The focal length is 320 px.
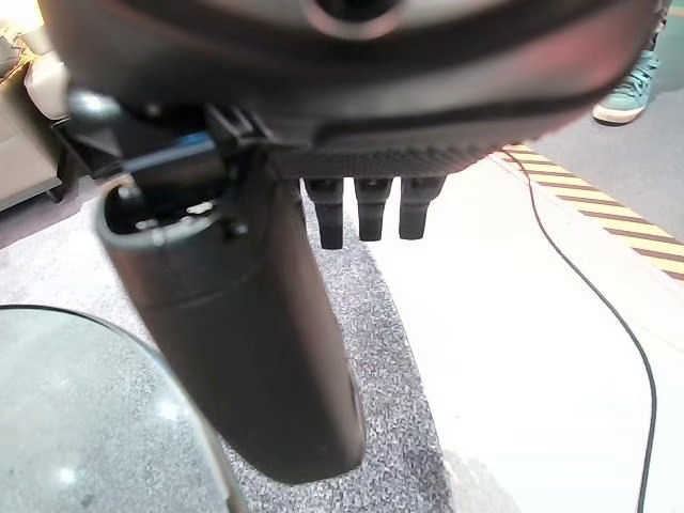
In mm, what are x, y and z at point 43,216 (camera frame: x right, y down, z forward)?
(-974, -166, 1059)

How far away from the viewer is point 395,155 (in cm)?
6.4

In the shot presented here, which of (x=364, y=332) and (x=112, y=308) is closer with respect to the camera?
(x=364, y=332)

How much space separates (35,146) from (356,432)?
1.435 m

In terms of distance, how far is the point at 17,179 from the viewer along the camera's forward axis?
104.2 centimetres

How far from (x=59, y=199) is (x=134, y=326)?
0.880 meters

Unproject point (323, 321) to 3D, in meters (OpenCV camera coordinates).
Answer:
(-0.004, 0.013, 0.078)

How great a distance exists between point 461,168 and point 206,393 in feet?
0.244

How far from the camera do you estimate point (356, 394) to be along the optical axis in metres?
0.096

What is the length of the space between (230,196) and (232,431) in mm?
50

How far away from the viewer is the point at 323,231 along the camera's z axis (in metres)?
0.137

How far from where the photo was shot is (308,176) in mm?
75

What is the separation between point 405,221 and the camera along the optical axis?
128 mm

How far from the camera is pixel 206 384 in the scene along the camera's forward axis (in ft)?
0.205

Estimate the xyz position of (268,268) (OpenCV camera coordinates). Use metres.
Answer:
(-0.013, 0.000, 0.060)

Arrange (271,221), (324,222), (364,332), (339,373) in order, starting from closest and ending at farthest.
(271,221)
(339,373)
(324,222)
(364,332)

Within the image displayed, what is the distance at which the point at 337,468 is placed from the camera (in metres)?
0.088

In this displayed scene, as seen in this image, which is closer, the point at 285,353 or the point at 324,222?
the point at 285,353

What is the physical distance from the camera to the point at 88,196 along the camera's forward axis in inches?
43.03

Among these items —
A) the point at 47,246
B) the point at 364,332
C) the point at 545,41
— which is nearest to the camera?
the point at 545,41

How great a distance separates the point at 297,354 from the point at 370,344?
38.6cm

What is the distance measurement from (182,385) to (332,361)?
0.110ft

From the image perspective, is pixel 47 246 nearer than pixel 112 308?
No
